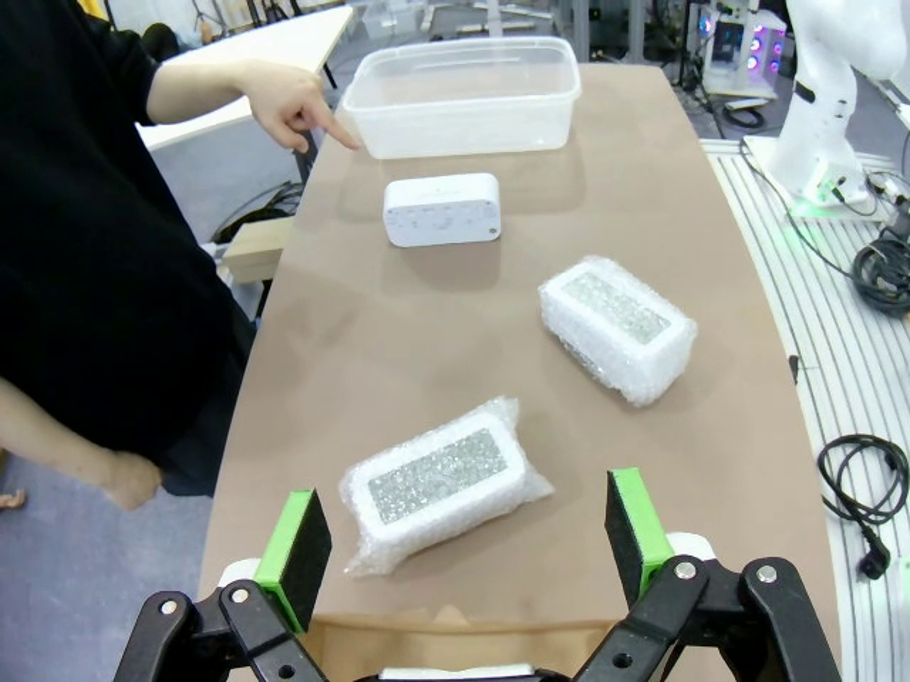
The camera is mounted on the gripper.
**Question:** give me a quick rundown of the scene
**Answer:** A brown-covered table holds white box-shaped items, some in bubble wrap and one unwrapped, with an open tub at the far end. A person in dark clothes stands on the left, pointing toward the table. A white robot arm and some black cables are off to the right, and green-and-black gripper fingers show at the bottom.

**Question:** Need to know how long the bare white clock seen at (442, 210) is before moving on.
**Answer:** around 13.5 centimeters

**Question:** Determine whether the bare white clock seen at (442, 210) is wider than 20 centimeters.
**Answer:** nope

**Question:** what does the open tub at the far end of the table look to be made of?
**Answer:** Translucent plastic

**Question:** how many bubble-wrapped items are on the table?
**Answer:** There are two bubble-wrapped items.

